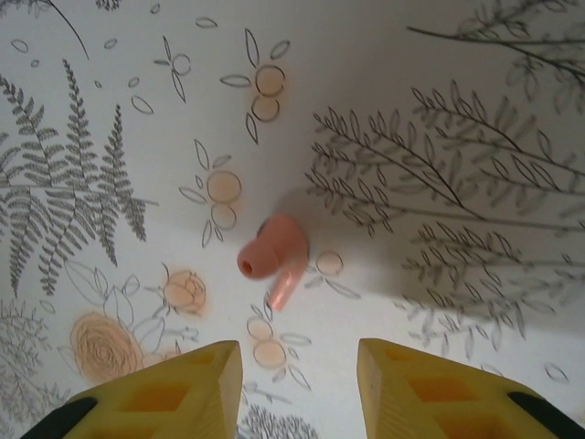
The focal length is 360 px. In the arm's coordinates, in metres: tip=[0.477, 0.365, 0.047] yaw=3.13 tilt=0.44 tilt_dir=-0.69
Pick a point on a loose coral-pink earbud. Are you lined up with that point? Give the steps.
Loose coral-pink earbud: pixel (270, 262)
Where the gripper would land: (325, 314)
Error right in the picture ~ -0.012 m
Error up in the picture ~ 0.022 m
Picture right, in the arm's axes = (cos(yaw), sin(yaw)) = (cos(3.13), sin(3.13)) = (-1.000, 0.012)
Picture up, in the arm's axes = (-sin(yaw), cos(yaw)) = (-0.012, -1.000)
Move = error right * picture right + error up * picture up = -0.012 * (-1.000, 0.012) + 0.022 * (-0.012, -1.000) = (0.012, -0.022) m
Target = tip + move = (0.477, 0.365) + (0.012, -0.022) = (0.489, 0.343) m
Distance to move = sqrt(0.012**2 + (-0.022)**2) = 0.025 m
Lined up (within 0.02 m)? 0.025 >= 0.02, so no
